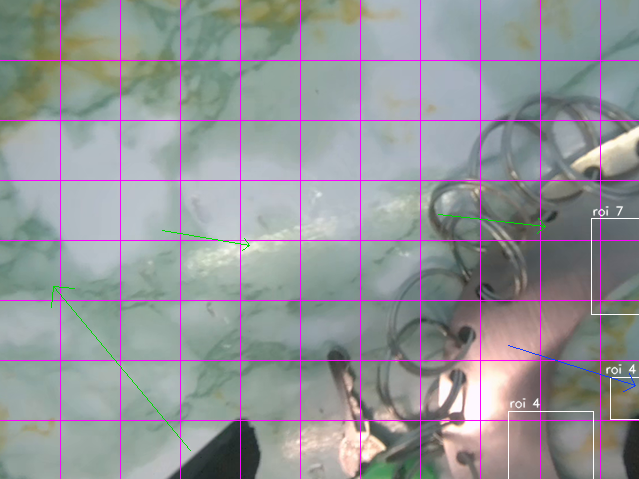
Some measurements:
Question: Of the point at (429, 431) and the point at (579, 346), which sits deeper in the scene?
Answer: the point at (429, 431)

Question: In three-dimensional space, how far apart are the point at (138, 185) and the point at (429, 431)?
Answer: 0.099 m

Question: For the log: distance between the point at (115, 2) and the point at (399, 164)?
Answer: 0.076 m

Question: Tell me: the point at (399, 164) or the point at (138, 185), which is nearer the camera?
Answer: the point at (399, 164)

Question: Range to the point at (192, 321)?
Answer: 0.125 m

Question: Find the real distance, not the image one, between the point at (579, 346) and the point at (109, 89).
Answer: 0.131 m

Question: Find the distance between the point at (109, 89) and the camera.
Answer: 0.114 m

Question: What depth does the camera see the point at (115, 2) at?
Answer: 0.107 m

